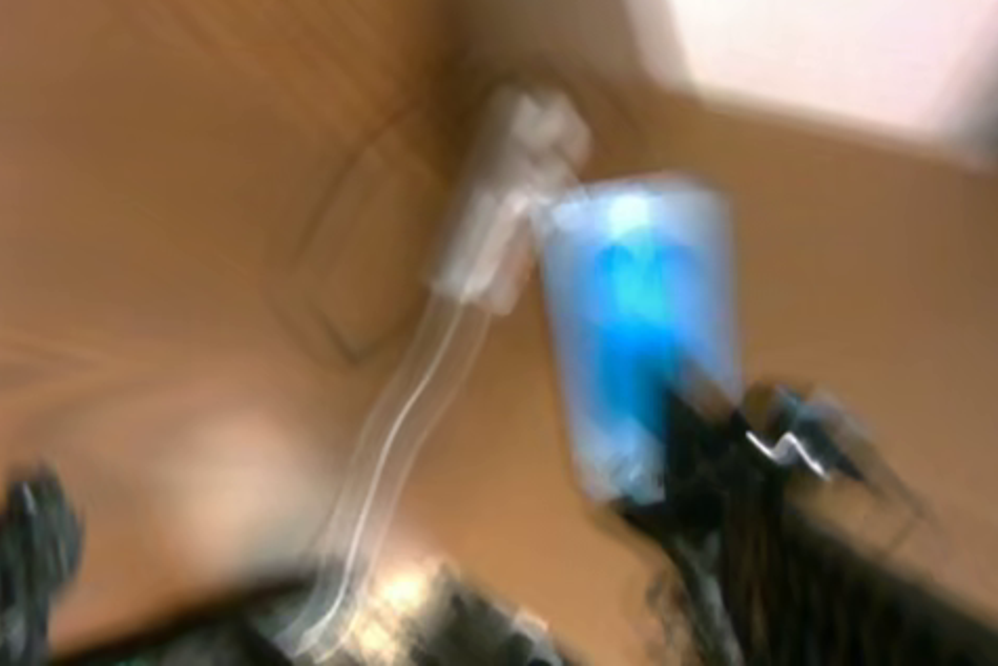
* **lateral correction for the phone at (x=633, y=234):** right
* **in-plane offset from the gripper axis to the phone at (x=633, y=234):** right: 11.9 centimetres, down: 5.5 centimetres
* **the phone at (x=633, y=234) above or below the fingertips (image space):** above
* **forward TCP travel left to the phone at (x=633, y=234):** 25.1 centimetres
